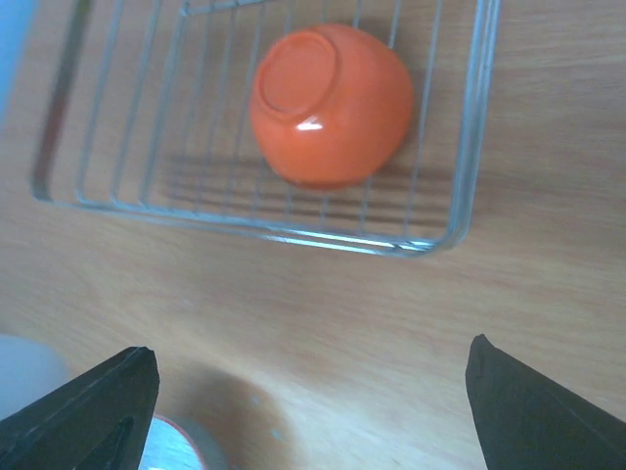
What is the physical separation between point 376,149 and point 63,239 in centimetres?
39.3

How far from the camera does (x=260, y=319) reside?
0.31 m

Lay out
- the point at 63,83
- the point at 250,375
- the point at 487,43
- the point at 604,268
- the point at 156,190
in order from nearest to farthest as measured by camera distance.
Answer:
1. the point at 604,268
2. the point at 487,43
3. the point at 250,375
4. the point at 156,190
5. the point at 63,83

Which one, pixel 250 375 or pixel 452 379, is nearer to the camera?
pixel 452 379

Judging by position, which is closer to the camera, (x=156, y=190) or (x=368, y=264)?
(x=368, y=264)

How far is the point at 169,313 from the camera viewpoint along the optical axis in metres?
0.35

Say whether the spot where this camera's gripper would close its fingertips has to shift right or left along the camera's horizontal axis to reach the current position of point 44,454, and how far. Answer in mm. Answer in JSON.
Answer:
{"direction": "left", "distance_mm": 41}

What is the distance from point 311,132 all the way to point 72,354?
1.182 feet

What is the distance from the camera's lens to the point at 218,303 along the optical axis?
330 millimetres

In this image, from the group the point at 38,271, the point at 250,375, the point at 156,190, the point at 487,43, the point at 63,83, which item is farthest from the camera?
the point at 63,83

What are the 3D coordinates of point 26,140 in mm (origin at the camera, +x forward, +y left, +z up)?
(519, 386, 125)

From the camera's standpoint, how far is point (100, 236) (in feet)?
1.36

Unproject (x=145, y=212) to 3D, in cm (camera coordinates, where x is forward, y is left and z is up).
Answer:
(38.6, 16.6, 1.9)

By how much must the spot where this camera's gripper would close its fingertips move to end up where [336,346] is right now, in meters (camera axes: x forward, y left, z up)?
(0.181, -0.019, -0.048)

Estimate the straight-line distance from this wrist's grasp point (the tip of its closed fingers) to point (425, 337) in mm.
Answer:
176

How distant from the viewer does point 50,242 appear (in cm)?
45.6

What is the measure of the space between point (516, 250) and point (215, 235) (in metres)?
0.24

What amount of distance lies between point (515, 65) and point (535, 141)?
55 millimetres

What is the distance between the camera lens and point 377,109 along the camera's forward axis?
0.23m

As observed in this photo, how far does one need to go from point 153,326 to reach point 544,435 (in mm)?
352

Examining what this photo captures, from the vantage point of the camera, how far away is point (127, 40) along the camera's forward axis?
0.45m

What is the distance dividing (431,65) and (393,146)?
7.8 centimetres

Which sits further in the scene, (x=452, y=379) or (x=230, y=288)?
(x=230, y=288)

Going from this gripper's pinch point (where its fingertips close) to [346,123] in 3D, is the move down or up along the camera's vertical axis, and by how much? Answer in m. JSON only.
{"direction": "up", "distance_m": 0.098}

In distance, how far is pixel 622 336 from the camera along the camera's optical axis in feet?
0.68

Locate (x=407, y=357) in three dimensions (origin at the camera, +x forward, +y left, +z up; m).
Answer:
(0.254, -0.064, -0.083)

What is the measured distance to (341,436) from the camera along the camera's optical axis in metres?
0.26
